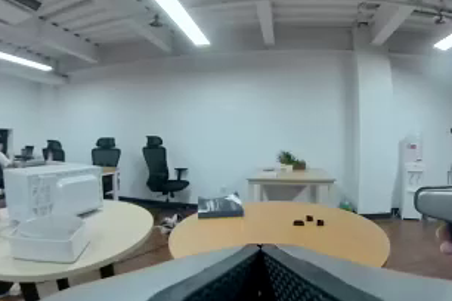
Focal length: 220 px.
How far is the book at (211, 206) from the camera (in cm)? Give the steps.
Actual size ≈ 25.2 cm
Edge pixels: (196, 208), (240, 204)
Size in pixels = √((240 - 196)² + (208 - 204)²) = 44 px
Distance from the camera = focal length × actual size / size in pixels = 220 × 25.2 / 44 = 126.0 cm
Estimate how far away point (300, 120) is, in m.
3.439
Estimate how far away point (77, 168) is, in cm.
98.7
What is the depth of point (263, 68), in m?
3.490
